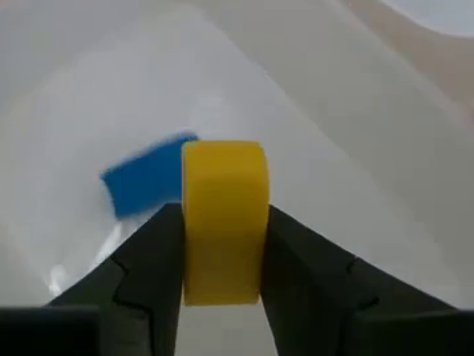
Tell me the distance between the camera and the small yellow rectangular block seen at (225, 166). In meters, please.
0.091 metres
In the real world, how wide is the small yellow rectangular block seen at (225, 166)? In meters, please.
0.017 metres
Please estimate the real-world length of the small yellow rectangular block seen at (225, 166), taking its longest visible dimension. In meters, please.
0.037 metres
